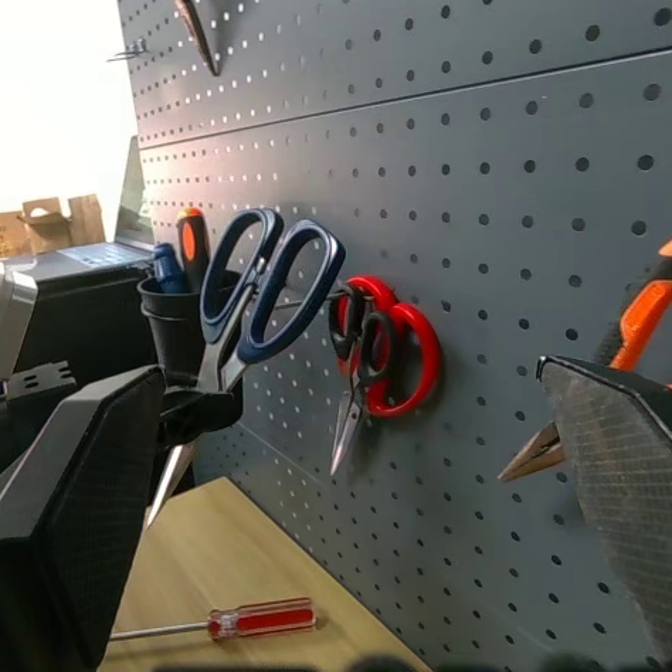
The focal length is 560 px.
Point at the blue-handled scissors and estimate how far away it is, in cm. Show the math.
Location: (211, 377)
Opposite edges: (212, 392), (297, 221)
Apparent size = sqrt((297 - 212)^2 + (392 - 221)^2) = 191 px
Real size: about 9.6 cm
Depth = focal length * real size / apparent size = 560 * 9.6 / 191 = 28.1 cm
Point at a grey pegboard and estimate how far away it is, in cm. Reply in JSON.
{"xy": [518, 250], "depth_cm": 25.4}
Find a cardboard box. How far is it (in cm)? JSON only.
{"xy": [38, 228], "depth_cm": 136.8}
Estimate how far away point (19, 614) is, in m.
0.063
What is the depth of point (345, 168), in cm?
34.2
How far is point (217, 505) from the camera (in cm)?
62.2
